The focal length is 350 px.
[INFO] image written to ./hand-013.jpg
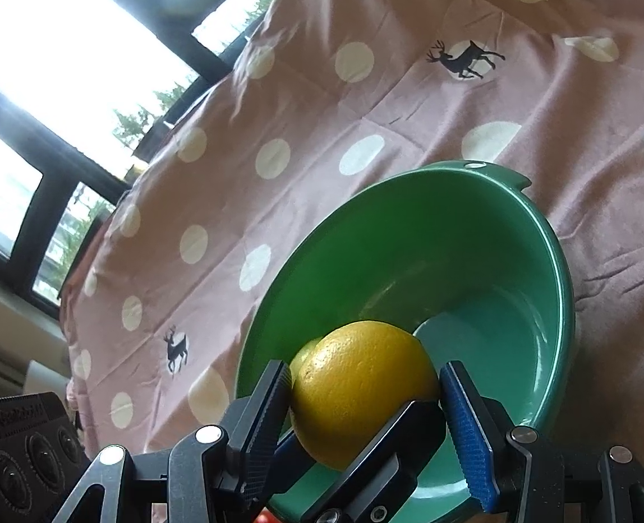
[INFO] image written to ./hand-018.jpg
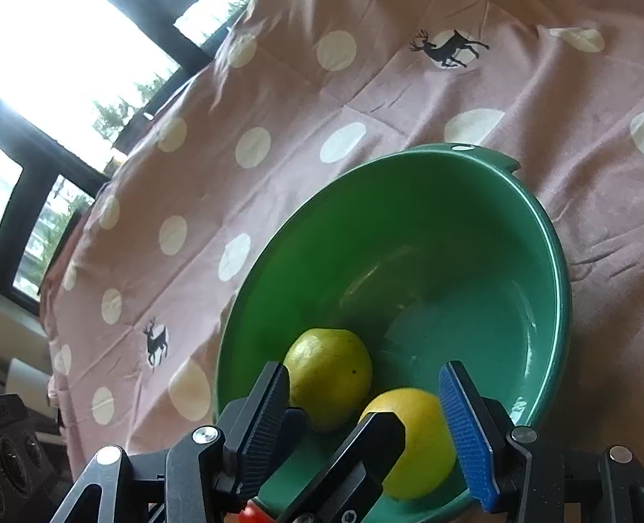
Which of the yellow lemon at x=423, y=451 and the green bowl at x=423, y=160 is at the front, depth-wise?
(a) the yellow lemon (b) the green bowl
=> (a)
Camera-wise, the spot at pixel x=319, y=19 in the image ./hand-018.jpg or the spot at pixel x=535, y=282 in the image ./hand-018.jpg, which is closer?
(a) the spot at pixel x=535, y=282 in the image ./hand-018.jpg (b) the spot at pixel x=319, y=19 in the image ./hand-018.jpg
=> (a)
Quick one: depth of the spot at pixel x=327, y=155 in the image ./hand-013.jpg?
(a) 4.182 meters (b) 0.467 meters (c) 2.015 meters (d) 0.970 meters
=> (b)
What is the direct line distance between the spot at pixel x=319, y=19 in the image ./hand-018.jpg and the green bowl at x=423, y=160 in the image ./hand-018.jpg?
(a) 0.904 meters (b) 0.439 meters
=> (b)
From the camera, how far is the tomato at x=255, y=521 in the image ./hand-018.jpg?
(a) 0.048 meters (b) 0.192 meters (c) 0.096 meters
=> (b)
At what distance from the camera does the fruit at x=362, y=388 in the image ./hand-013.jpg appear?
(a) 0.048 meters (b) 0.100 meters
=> (b)
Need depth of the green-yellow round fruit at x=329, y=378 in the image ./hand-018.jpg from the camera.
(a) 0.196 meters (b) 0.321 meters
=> (a)
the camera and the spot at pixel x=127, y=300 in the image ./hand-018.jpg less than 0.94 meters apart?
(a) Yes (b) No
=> (a)
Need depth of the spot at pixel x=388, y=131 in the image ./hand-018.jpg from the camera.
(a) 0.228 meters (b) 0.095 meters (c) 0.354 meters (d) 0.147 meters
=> (c)
